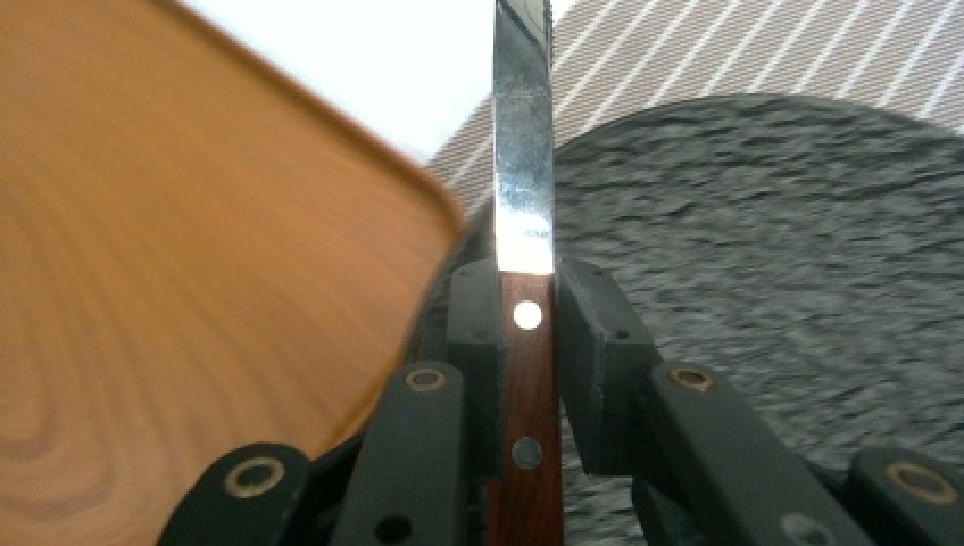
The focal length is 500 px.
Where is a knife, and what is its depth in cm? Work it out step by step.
Position in the image: (524, 171)
Edge pixels: (499, 271), (553, 271)
Size in pixels = 553 - 499 = 54 px
Real size ≈ 1.0 cm
Distance = focal length · real size / size in pixels = 500 · 1.0 / 54 = 9.3 cm
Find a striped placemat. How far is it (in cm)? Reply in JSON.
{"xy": [703, 44], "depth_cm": 18.6}
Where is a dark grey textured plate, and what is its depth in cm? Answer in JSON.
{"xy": [771, 228], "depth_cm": 14.7}
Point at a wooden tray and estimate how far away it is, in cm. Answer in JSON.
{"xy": [171, 283], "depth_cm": 17.3}
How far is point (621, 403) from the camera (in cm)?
7.6
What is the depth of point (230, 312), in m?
0.168
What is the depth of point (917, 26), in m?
0.180
